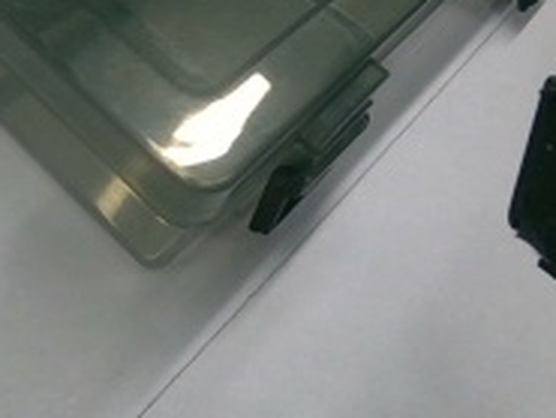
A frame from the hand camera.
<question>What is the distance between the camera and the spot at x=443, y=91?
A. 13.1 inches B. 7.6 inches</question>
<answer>B. 7.6 inches</answer>
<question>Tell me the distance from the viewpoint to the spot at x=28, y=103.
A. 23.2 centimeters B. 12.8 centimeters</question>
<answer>B. 12.8 centimeters</answer>
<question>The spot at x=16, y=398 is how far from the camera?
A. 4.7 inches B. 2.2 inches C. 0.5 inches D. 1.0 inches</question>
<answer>A. 4.7 inches</answer>
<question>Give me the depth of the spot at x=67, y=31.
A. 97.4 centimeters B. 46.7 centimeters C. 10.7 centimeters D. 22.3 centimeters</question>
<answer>C. 10.7 centimeters</answer>
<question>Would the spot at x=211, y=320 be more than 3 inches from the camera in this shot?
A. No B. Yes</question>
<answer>B. Yes</answer>
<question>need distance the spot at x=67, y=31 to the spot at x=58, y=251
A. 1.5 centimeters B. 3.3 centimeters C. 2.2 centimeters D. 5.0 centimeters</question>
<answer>D. 5.0 centimeters</answer>
